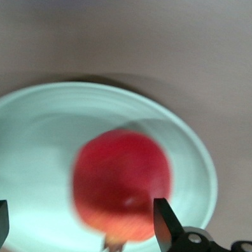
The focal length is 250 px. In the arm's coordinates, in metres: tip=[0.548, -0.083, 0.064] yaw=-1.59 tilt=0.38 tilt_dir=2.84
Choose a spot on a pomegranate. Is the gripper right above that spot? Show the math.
Pomegranate: at (123, 183)
Spot straight below the gripper: (81, 204)
Offset right in the picture ≈ 0.027 m
Offset up in the picture ≈ 0.022 m
Picture right, in the arm's axes = (cos(yaw), sin(yaw)) = (cos(-1.59), sin(-1.59)) = (-0.019, -1.000)
Picture up, in the arm's axes = (-sin(yaw), cos(yaw)) = (1.000, -0.019)
Move = offset right · picture right + offset up · picture up = 0.027 · (-0.019, -1.000) + 0.022 · (1.000, -0.019) = (0.021, -0.027) m
New position = tip + move = (0.548, -0.083) + (0.021, -0.027) = (0.569, -0.110) m
Distance to move = √(0.021² + (-0.027)²) = 0.034 m
Lined up (within 0.02 m)? 0.034 ≥ 0.02, so no
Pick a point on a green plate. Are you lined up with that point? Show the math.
Green plate: at (12, 151)
Spot straight below the gripper: (81, 204)
Offset right in the picture ≈ -0.075 m
Offset up in the picture ≈ -0.006 m, ignoring height (the point only appears above the landing spot because of the viewpoint)
Picture right, in the arm's axes = (cos(yaw), sin(yaw)) = (cos(-1.59), sin(-1.59)) = (-0.019, -1.000)
Picture up, in the arm's axes = (-sin(yaw), cos(yaw)) = (1.000, -0.019)
Move = offset right · picture right + offset up · picture up = -0.075 · (-0.019, -1.000) + (-0.006) · (1.000, -0.019) = (-0.005, 0.075) m
New position = tip + move = (0.548, -0.083) + (-0.005, 0.075) = (0.543, -0.008) m
Distance to move = √((-0.005)² + 0.075²) = 0.075 m
Lined up (within 0.02 m)? 0.075 ≥ 0.02, so no
